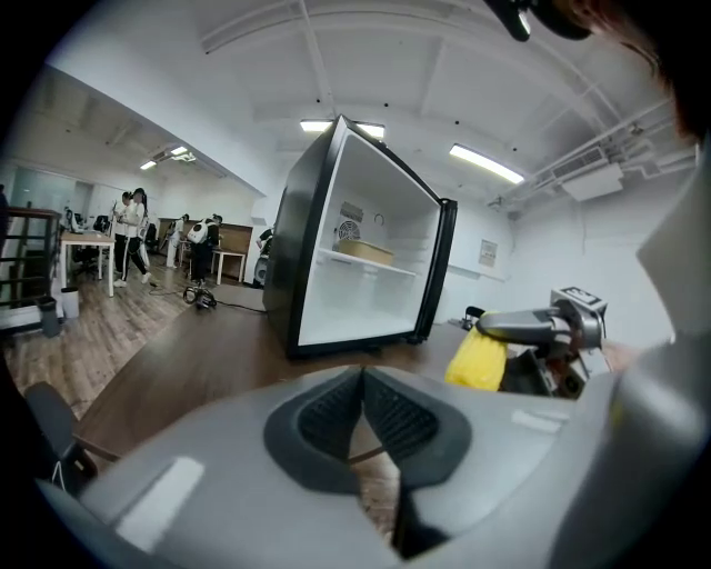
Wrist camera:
Input: How far does the camera sit from the spot at [477, 246], in metres? A rough figure will do. Reply in plain English.
Output: About 3.8 metres.
Input: How far does the camera sit from the spot at [508, 302], in metres? A rough figure will do. Reply in plain English.
Output: About 3.6 metres.
Input: How far does the camera sit from the spot at [297, 257], in metres? A rough figure will do. Reply in plain English.
Output: About 0.3 metres.
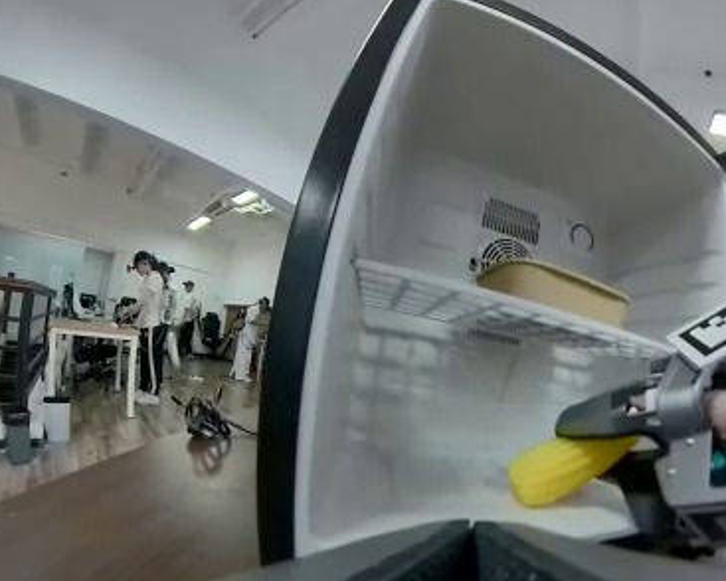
Input: How far does the camera sit from the spot at [475, 113], in metres? A rough figure will do. Reply in plain English.
Output: About 0.3 metres.
Input: How far does the camera sit from the spot at [264, 255], in metres? A rough figure will do. Reply in plain English.
Output: About 5.2 metres.
Input: How far does the camera sit from the spot at [501, 362], in metres? A rough figure will do. Reply in plain English.
Output: About 0.4 metres.
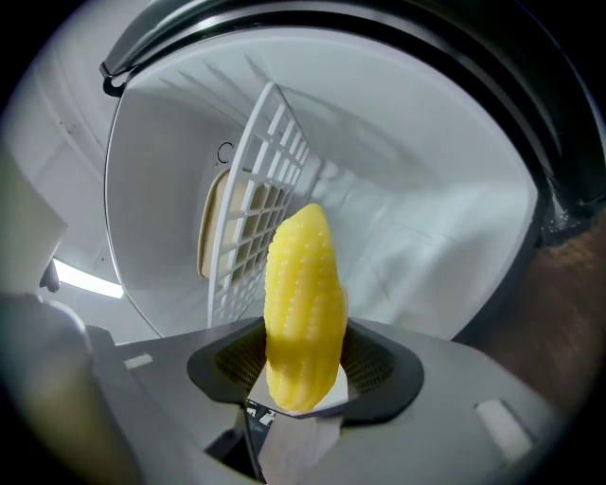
Input: How far does the camera sit from the spot at [187, 209], in metres? A rough figure will do. Reply in plain English.
Output: About 0.3 metres.
Input: How far does the camera sit from the spot at [197, 164], in metres? A rough figure will do. Reply in plain English.
Output: About 0.3 metres.
